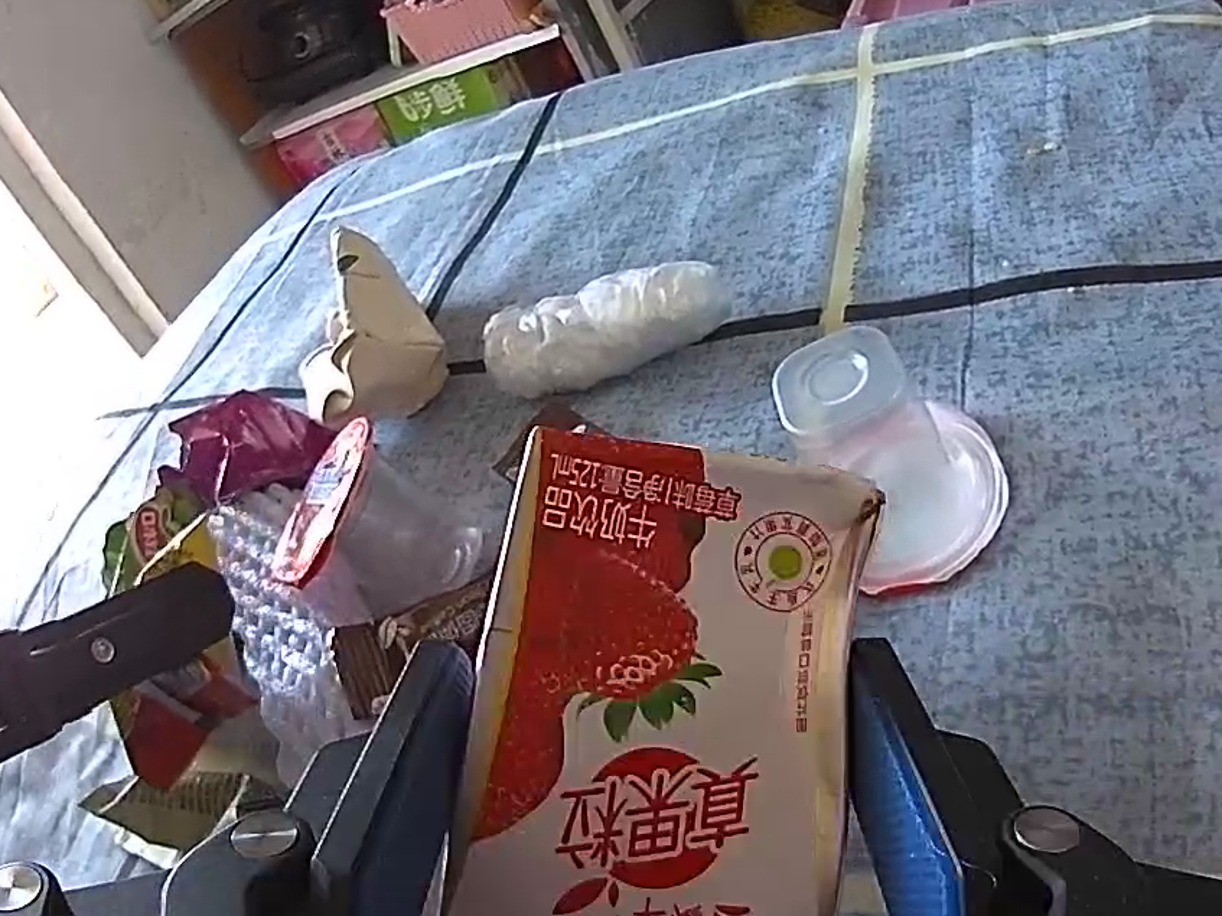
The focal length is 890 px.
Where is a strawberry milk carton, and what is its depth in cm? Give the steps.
Location: (654, 745)
Edges: (478, 679), (844, 736)
Apparent span = sqrt((844 - 478)^2 + (736 - 679)^2) = 370 px
Real span ≈ 4.7 cm
Distance = focal length * real span / apparent span = 890 * 4.7 / 370 = 11.3 cm
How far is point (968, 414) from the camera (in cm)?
19.1
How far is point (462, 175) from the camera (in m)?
0.430
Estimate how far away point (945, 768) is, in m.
0.087
